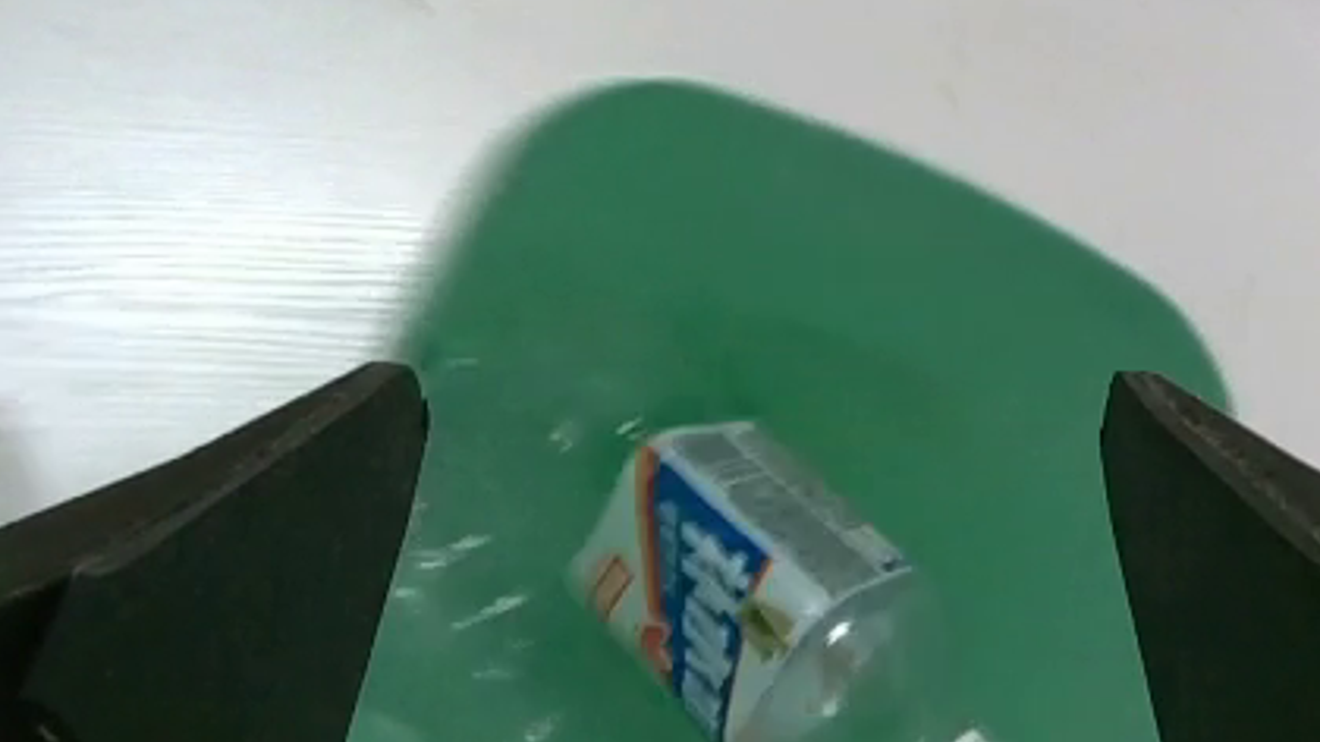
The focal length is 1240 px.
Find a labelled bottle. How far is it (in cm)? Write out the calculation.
Pixel: (777, 614)
Opposite edges: (713, 740), (899, 553)
Size in pixels = √((899 − 713)² + (740 − 553)²) = 264 px
True size ≈ 6.8 cm
Depth = focal length × true size ÷ size in pixels = 1240 × 6.8 ÷ 264 = 31.9 cm
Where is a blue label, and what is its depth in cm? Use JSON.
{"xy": [708, 558], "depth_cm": 33.4}
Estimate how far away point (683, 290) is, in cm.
35.1
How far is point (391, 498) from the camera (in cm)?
14.2
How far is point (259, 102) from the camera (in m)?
0.469
